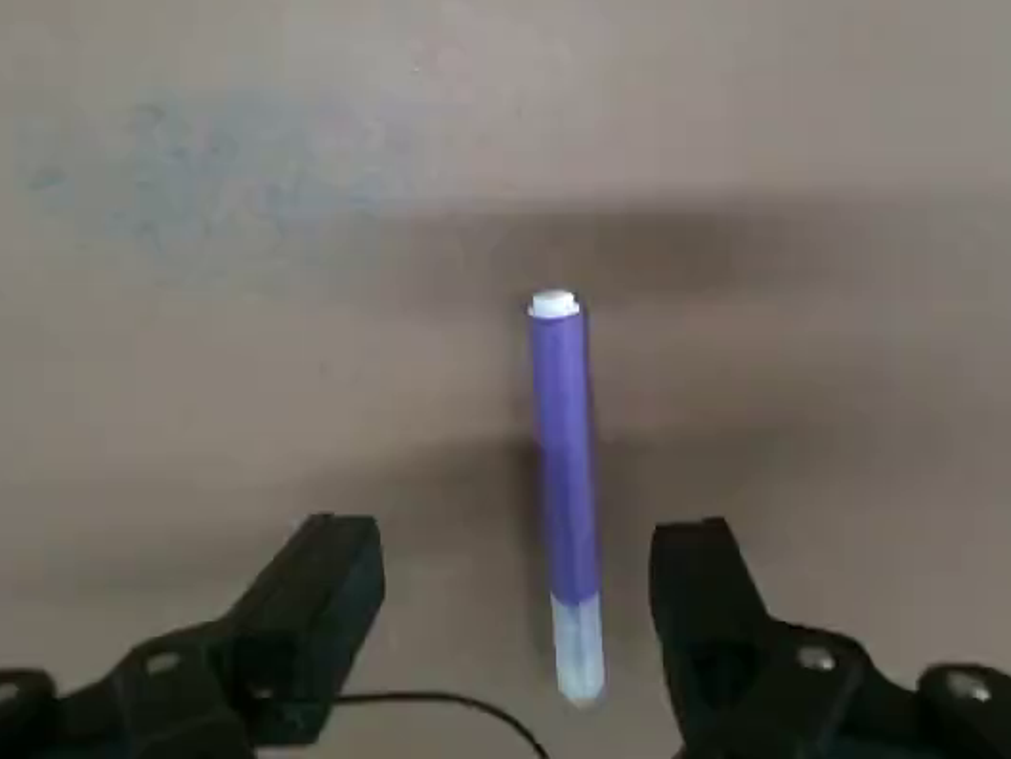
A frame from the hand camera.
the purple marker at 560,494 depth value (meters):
0.226
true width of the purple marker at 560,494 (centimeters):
1.6
